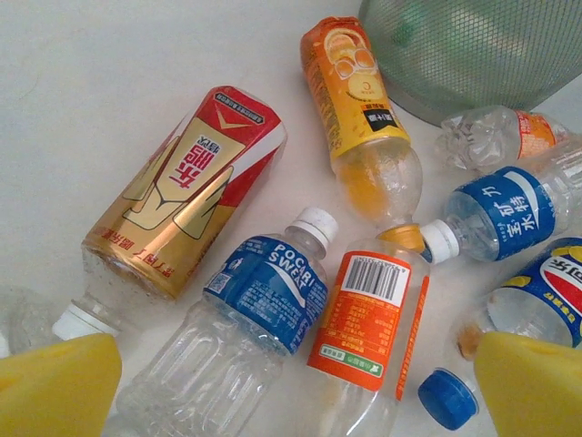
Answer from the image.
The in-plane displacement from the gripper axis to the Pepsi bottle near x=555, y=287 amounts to 0.172 m right and 0.071 m down.
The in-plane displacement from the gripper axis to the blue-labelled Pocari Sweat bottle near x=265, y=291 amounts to 0.017 m left and 0.049 m down.
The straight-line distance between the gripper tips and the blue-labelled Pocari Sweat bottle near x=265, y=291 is 0.103 m.
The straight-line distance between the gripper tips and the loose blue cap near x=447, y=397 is 0.163 m.
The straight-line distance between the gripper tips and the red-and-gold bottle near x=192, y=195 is 0.136 m.
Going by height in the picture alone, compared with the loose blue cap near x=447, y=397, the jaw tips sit higher.
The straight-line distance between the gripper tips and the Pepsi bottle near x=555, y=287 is 0.224 m.
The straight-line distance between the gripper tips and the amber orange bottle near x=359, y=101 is 0.218 m.
